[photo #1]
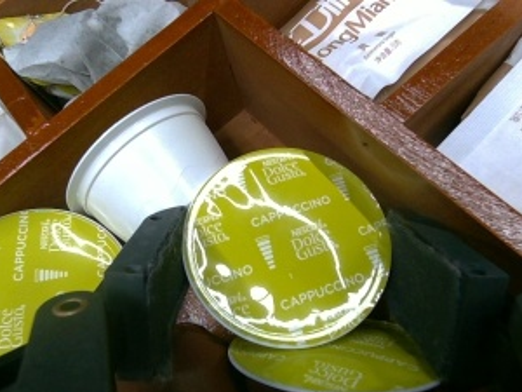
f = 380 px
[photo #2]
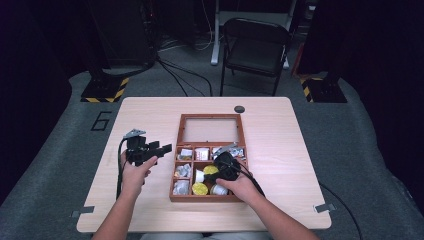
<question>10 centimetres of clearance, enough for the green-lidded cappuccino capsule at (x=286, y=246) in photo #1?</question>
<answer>yep</answer>
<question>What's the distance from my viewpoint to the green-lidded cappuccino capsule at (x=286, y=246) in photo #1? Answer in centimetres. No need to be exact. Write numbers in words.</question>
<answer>eight centimetres</answer>
